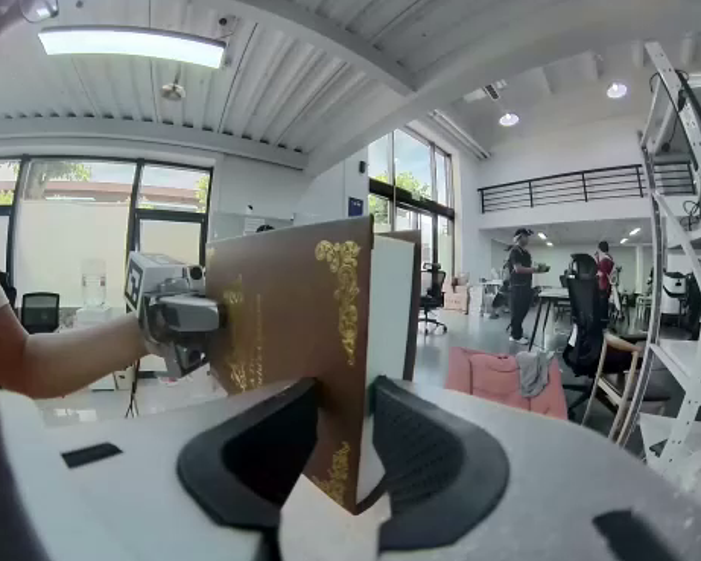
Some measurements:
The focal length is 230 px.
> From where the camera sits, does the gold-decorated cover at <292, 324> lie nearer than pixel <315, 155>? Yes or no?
yes
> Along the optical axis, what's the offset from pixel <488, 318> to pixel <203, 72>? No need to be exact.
approx. -3.3m
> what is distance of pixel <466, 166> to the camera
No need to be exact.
approx. 5.9m
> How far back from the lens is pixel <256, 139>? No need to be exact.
approx. 2.4m
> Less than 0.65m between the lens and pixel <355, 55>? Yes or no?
no
